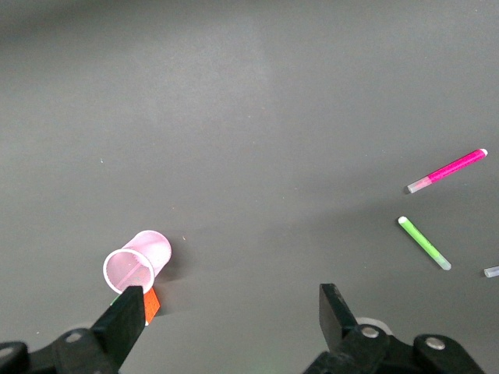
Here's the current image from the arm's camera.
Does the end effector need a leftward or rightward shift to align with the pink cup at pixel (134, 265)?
Left.
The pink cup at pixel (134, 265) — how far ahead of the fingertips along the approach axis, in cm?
38.3 centimeters.
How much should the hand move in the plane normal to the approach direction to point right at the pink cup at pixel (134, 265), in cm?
Left by 20.7 centimeters / down by 11.0 centimeters.
